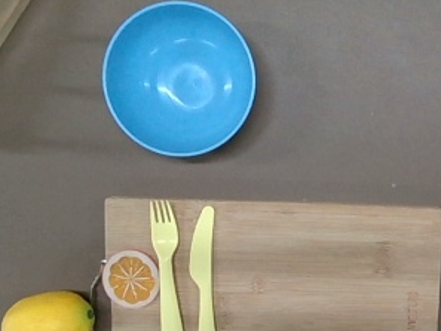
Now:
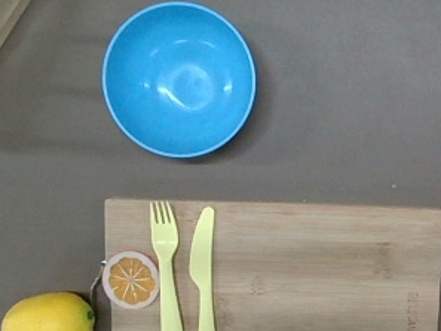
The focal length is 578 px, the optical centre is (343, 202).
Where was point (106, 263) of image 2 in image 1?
[106, 262]
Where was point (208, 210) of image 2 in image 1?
[208, 209]
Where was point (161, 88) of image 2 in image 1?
[160, 87]
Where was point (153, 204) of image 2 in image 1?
[153, 203]
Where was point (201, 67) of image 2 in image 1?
[201, 66]
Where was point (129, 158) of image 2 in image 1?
[129, 157]
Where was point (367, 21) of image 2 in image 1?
[367, 20]
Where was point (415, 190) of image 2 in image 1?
[414, 189]
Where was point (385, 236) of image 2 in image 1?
[385, 235]
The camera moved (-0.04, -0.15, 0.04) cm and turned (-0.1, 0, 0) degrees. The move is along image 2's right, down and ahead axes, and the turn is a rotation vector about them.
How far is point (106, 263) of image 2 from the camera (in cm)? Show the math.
Same point in image 1: (106, 262)
Lens distortion: small
Without the rotation = (106, 262) rotated by (0.1, 0, 0) degrees = (106, 261)
Parallax in y = 261 - 263 = -2 px, too small to triangulate
Estimated depth: about 56.1 cm
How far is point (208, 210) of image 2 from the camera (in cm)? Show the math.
Same point in image 1: (208, 209)
Lens distortion: small
Without the rotation = (208, 209) rotated by (0.1, 0, 0) degrees = (208, 208)
Parallax in y = 208 - 210 = -2 px, too small to triangulate
Estimated depth: about 55.7 cm
